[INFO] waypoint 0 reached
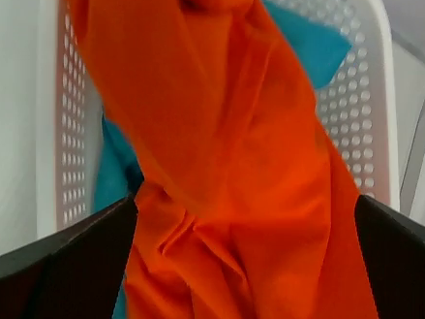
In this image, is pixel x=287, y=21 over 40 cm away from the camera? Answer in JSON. {"value": false}
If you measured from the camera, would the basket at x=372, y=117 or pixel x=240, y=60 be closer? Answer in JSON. {"value": "pixel x=240, y=60"}
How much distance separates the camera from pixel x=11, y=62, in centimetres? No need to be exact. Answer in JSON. {"value_cm": 28}
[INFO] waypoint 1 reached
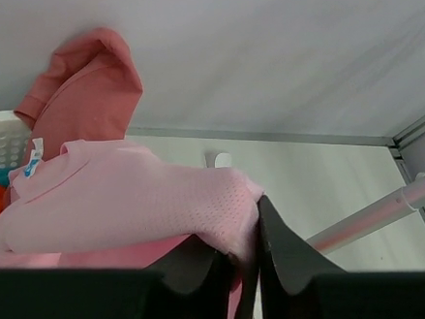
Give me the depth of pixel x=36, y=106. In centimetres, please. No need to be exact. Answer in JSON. {"value_cm": 38}
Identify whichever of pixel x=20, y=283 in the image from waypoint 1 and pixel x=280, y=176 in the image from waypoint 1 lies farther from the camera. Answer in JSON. {"value": "pixel x=280, y=176 in the image from waypoint 1"}
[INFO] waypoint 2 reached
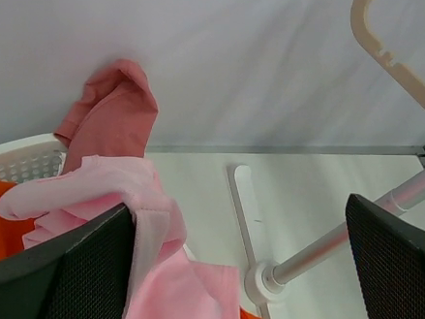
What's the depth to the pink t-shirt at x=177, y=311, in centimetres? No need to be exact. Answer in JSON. {"value_cm": 31}
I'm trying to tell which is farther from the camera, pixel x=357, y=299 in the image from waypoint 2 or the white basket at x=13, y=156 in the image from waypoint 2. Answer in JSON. {"value": "pixel x=357, y=299 in the image from waypoint 2"}
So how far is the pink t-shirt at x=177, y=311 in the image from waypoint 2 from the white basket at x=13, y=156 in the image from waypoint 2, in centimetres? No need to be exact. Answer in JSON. {"value_cm": 26}
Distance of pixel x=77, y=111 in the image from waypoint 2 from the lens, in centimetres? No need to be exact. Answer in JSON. {"value_cm": 46}
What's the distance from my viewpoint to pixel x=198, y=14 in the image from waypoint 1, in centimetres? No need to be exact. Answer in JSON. {"value_cm": 40}
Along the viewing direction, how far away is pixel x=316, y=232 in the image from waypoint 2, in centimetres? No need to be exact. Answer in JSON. {"value_cm": 60}
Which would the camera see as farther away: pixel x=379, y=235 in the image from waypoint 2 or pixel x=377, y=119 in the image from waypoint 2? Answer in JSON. {"value": "pixel x=377, y=119 in the image from waypoint 2"}
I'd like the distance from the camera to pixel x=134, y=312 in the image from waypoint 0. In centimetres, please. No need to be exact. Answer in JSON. {"value_cm": 27}
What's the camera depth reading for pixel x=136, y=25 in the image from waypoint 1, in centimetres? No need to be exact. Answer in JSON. {"value_cm": 39}
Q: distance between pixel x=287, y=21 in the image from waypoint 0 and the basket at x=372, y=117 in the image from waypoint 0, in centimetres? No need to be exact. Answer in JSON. {"value_cm": 10}
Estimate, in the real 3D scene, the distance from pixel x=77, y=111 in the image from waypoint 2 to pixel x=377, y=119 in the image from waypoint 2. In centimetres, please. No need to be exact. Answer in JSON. {"value_cm": 53}
